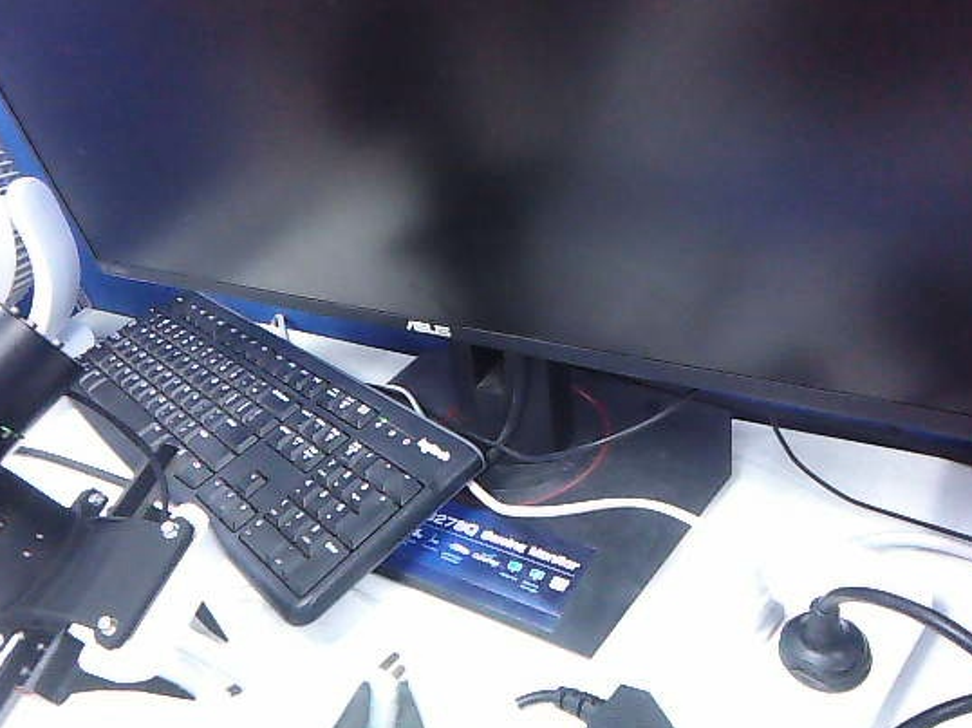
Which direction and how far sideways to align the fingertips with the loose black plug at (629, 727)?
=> Maybe 7.7 centimetres right.
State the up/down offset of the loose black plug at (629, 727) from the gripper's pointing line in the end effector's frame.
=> Roughly 22.6 centimetres down.
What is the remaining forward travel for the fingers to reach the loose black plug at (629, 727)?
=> About 15.6 centimetres.
